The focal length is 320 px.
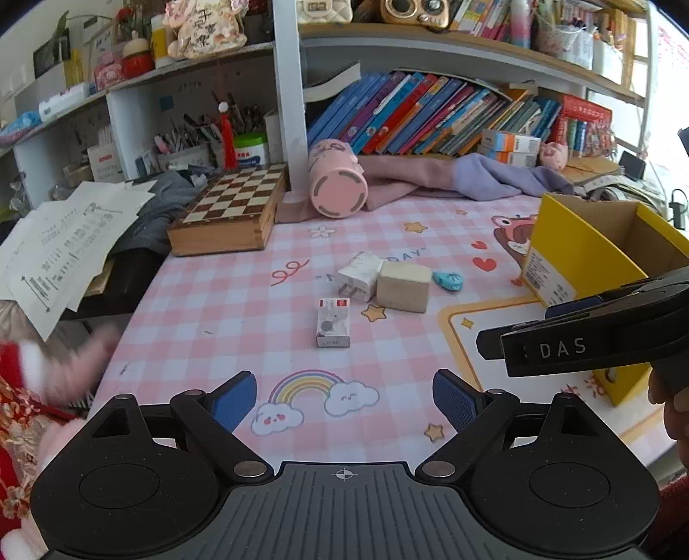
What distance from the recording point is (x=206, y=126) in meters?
0.65

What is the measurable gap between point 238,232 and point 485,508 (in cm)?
43.3

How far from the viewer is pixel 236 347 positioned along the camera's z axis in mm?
305

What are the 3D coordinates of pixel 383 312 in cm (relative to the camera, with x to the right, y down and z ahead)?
(3.8, 1.5, 33.7)

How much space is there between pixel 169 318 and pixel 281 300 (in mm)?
140

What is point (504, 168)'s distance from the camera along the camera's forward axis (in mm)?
590

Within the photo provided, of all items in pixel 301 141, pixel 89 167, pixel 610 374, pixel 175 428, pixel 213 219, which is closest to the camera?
pixel 175 428

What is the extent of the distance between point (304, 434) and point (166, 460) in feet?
0.62

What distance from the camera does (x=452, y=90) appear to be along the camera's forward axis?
1.883ft

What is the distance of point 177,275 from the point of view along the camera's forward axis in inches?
15.94

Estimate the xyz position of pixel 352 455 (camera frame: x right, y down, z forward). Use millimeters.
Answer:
(4, 117, 219)

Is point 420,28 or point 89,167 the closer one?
point 420,28

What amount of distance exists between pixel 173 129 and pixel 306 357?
78.1cm

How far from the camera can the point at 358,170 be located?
1.537 ft

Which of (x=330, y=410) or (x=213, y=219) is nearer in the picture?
(x=330, y=410)

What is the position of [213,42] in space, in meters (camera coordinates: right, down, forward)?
(-0.236, -0.453, 0.401)

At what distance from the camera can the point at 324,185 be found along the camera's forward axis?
0.46 metres

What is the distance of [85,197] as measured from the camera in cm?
48.7

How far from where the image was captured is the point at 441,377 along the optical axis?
0.13m

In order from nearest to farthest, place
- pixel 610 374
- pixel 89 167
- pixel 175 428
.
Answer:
pixel 175 428 → pixel 610 374 → pixel 89 167

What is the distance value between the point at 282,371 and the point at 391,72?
62.9 cm

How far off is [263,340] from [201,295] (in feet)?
0.40

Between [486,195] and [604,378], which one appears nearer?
[604,378]
